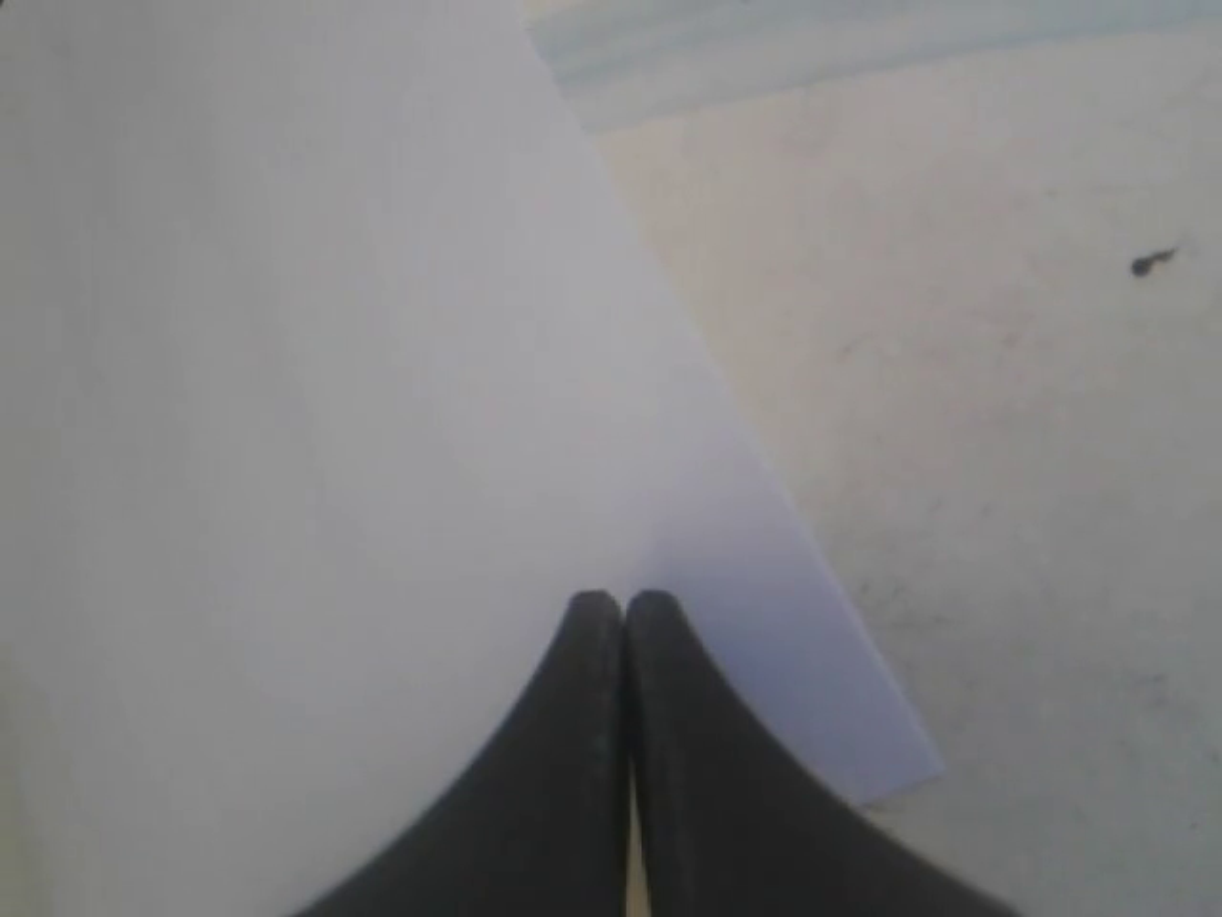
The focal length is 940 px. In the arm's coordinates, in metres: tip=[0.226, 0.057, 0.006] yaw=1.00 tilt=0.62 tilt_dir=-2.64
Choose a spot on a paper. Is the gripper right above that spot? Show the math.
Paper: pixel (289, 383)
Spot straight below the gripper: (637, 672)
Offset right in the image ≈ -0.068 m
Offset up in the image ≈ 0.036 m
Image right, in the arm's axes = (cos(yaw), sin(yaw)) = (cos(1.00), sin(1.00)) = (0.540, 0.841)
Image up, in the arm's axes = (-sin(yaw), cos(yaw)) = (-0.841, 0.540)
Move = offset right × image right + offset up × image up = -0.068 × (0.540, 0.841) + 0.036 × (-0.841, 0.540) = (-0.067, -0.038) m
New position = tip + move = (0.226, 0.057) + (-0.067, -0.038) = (0.159, 0.019) m
Distance to move = √((-0.067)² + (-0.038)²) = 0.077 m
Lined up (within 0.02 m)? 0.077 ≥ 0.02, so no
